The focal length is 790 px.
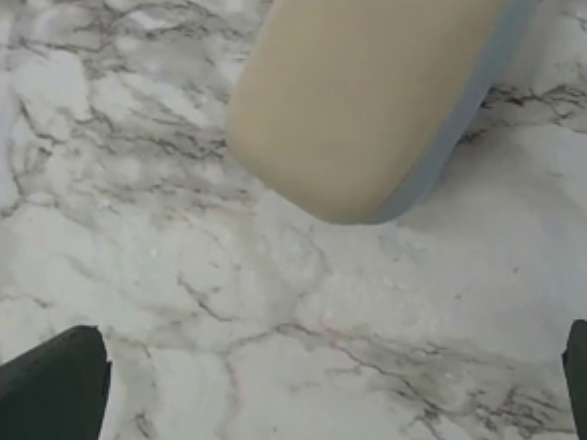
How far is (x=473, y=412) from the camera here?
0.977 feet

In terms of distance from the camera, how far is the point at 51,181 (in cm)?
37.1

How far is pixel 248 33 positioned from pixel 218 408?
0.527ft

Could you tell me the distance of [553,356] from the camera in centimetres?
28.1

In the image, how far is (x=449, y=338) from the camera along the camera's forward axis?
0.978ft

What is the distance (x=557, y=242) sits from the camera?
27.5 cm

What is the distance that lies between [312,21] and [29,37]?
16.9 cm

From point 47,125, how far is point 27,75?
0.024 m

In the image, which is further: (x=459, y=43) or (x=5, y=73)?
(x=5, y=73)

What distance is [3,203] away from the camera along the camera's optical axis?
38.5 centimetres

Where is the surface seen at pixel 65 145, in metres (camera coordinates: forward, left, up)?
(0.364, 0.101, 0.033)

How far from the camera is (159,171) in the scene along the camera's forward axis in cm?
34.4

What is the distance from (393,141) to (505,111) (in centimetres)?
5.8

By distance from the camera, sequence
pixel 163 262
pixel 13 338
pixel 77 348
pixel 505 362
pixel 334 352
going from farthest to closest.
pixel 13 338 > pixel 163 262 > pixel 334 352 > pixel 505 362 > pixel 77 348

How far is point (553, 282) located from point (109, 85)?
8.00 inches

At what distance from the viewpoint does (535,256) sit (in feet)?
0.918

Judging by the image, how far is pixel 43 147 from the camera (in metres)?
0.369

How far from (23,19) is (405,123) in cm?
20.6

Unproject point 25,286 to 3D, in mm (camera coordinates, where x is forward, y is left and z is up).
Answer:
(386, 127, -32)

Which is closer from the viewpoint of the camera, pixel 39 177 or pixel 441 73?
pixel 441 73

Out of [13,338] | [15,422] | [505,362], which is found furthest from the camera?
[13,338]

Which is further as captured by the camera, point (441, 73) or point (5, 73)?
point (5, 73)

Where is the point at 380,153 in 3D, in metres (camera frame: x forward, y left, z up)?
(0.246, -0.028, 0.021)
